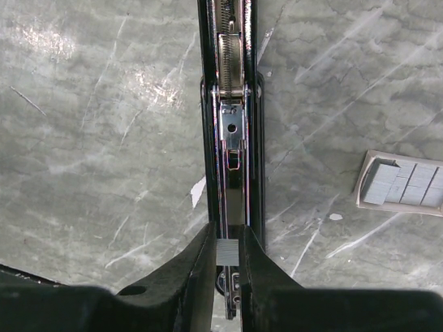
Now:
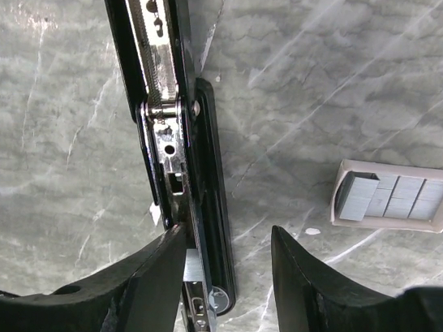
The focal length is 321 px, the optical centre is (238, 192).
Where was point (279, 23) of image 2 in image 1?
[326, 30]
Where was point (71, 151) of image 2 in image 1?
[127, 133]
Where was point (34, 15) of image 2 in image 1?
[118, 10]
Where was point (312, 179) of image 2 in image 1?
[340, 167]
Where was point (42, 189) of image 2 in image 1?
[92, 169]
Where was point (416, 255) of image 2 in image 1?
[424, 242]
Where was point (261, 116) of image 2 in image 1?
[302, 108]
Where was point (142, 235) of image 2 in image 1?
[179, 217]
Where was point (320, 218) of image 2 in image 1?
[343, 204]
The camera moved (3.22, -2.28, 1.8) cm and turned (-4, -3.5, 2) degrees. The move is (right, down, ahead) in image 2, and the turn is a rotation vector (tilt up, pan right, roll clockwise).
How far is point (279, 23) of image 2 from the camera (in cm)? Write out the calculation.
Match in image 1: (326, 30)
Lens distortion: small
Corrected for the turn = (326, 30) rotated by (4, 3.5, -2) degrees = (345, -6)
Parallax in x = 345 - 279 = 66 px
Pixels from centre = 345 - 238 = 107 px
Depth = (focal length * move right - pixels from centre * move ahead) / parallax = (321 * 3.22 - 107 * 1.8) / 66 = (1033.62 - 192.6) / 66 = 841.02 / 66 = 12.7 cm
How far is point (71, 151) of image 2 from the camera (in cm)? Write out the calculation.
Match in image 1: (127, 133)
Lens distortion: small
Corrected for the turn = (127, 133) rotated by (4, 3.5, -2) degrees = (145, 114)
Parallax in x = 145 - 71 = 74 px
Pixels from centre = 145 - 238 = -93 px
Depth = (focal length * move right - pixels from centre * move ahead) / parallax = (321 * 3.22 - (-93) * 1.8) / 74 = (1033.62 - (-167.4)) / 74 = 1201.02 / 74 = 16.2 cm
